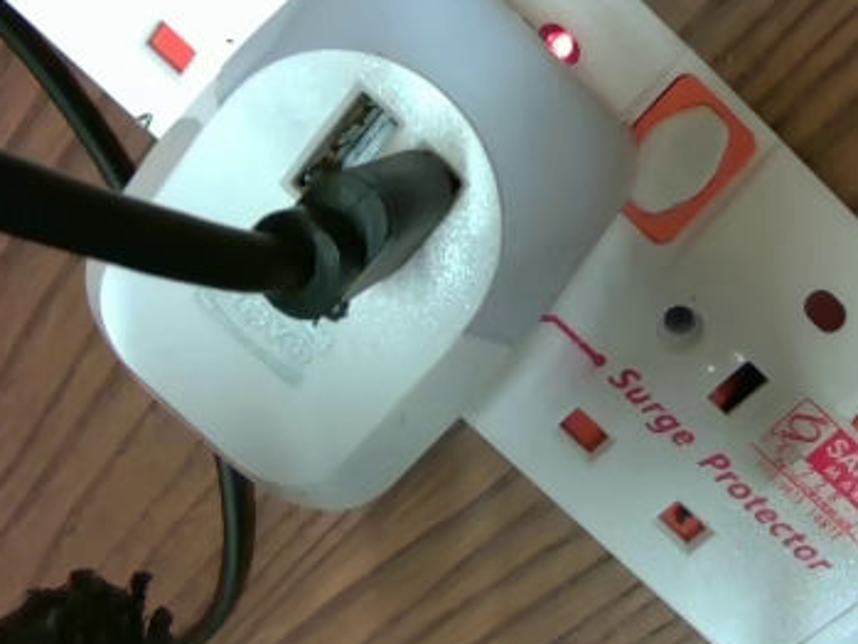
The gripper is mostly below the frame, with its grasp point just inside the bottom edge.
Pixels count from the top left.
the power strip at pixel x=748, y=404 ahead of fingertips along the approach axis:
3 cm
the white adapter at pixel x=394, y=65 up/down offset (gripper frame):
6 cm up
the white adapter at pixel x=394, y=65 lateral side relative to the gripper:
Left
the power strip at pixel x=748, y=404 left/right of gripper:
Right
